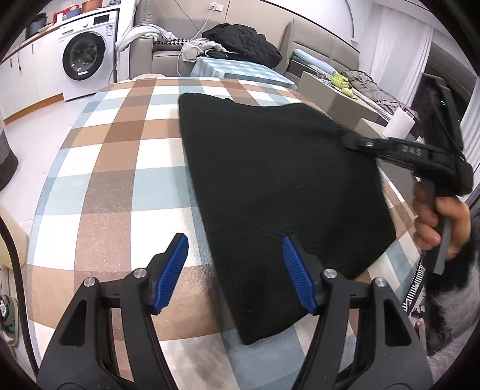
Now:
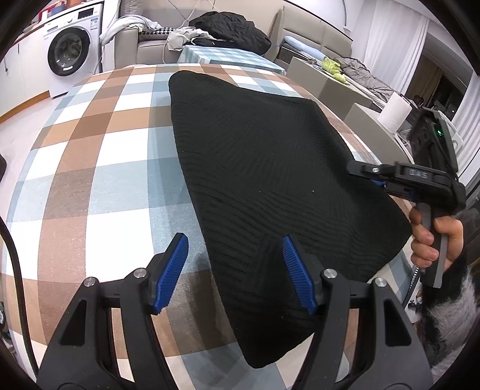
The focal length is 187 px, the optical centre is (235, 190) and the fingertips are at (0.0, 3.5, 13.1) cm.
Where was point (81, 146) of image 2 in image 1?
[115, 149]
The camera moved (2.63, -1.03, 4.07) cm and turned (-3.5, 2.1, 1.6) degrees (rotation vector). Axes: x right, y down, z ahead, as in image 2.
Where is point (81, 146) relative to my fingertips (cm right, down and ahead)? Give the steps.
In image 1: (115, 149)
Lens distortion: too large to triangulate
Depth ≈ 20.6 cm
Right of the camera ≈ -23.4 cm
Down from the camera ≈ -6.7 cm
From the fingertips = (right, down, depth) - fingertips = (-23.4, -6.7, 20.6) - (0.0, 3.5, 13.1) = (-23.4, -10.2, 7.5) cm
Between the fingers? no
